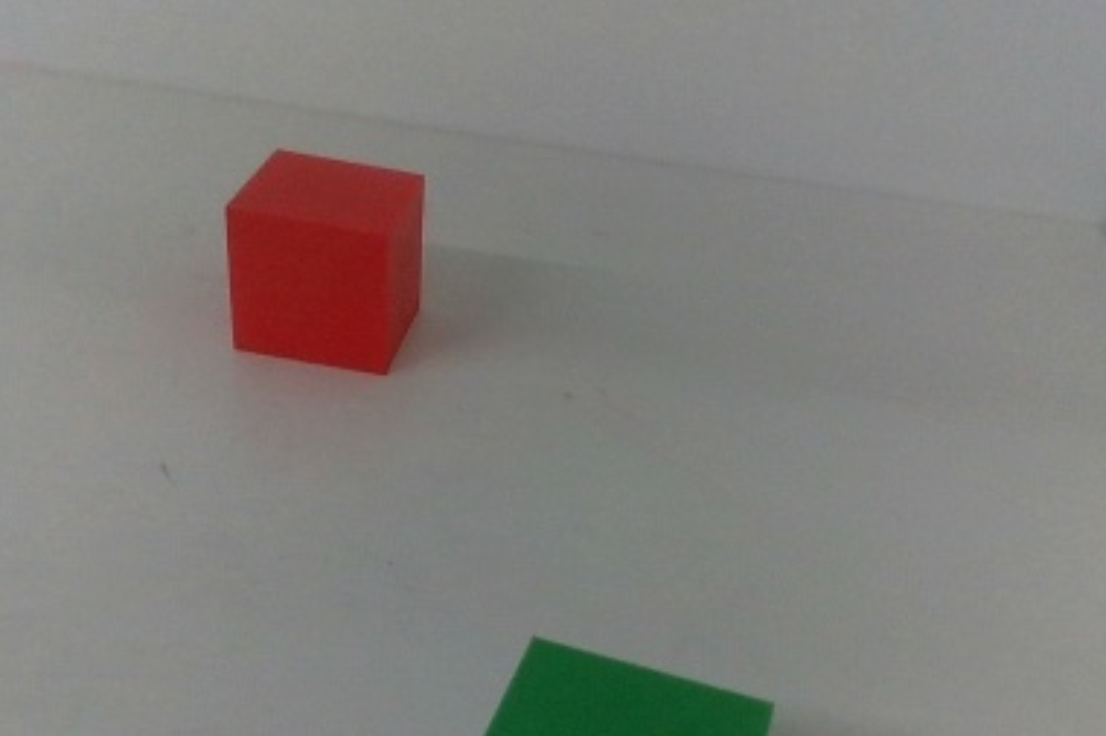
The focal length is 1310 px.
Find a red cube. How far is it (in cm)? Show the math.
Pixel: (321, 213)
Edges: (305, 357), (337, 162)
Apparent size = sqrt((337 - 305)**2 + (357 - 162)**2) = 198 px
Actual size ~ 6.7 cm
Depth = focal length * actual size / apparent size = 1310 * 6.7 / 198 = 44.3 cm
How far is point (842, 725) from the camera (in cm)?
33.7
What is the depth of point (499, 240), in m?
0.536
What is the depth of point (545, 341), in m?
0.476
